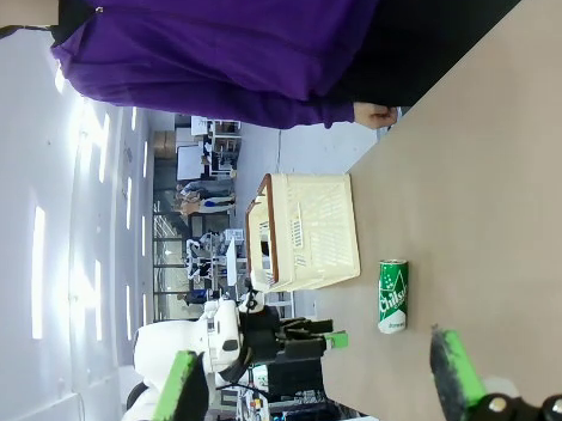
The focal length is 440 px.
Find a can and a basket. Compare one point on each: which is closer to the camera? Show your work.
Can: at (392, 294), depth ≈ 71.1 cm
Basket: at (311, 233), depth ≈ 86.9 cm
Compare the depths: 71.1 < 86.9
Answer: can
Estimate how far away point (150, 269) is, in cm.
485.2
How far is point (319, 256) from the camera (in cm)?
86.6
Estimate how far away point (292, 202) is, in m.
0.867
